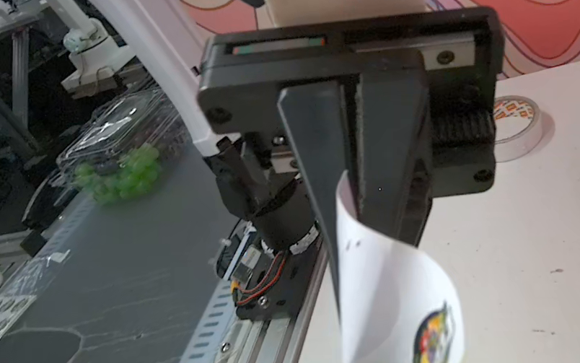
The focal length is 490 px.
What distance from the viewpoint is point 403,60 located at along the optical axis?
15.2 centimetres

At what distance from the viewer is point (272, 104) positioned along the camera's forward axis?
0.169 meters

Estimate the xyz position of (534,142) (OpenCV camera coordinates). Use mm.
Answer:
(273, -40, 498)

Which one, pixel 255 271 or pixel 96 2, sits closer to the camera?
pixel 96 2

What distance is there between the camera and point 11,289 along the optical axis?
2.633ft

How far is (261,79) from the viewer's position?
0.163 meters

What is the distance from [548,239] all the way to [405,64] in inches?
13.12

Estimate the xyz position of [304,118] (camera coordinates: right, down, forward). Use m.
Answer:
(0.005, -0.018, 0.152)

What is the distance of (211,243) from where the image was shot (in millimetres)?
660

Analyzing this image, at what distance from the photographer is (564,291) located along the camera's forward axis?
14.25 inches

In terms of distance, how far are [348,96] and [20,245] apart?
806 mm

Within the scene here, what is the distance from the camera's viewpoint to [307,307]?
499mm

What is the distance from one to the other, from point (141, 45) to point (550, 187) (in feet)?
1.310

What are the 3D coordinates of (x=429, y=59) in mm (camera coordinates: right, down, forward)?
(47, -39, 157)

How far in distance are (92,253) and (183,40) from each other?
1.333 ft

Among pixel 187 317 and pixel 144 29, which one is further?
pixel 187 317

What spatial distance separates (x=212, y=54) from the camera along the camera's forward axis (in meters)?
0.178

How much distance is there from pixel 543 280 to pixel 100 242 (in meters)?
0.623

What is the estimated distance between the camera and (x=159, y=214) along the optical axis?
2.539 feet

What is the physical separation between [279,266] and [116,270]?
26.7 cm
